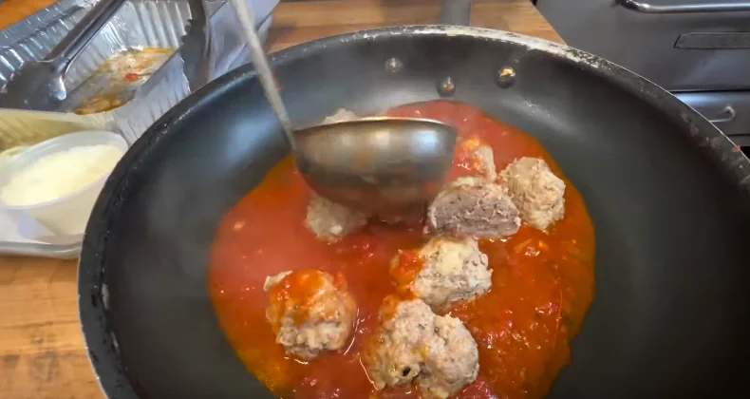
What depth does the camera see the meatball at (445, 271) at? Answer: 314mm.
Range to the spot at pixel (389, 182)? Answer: 334mm.
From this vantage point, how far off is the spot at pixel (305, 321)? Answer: 295mm.
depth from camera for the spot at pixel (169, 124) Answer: 335mm.
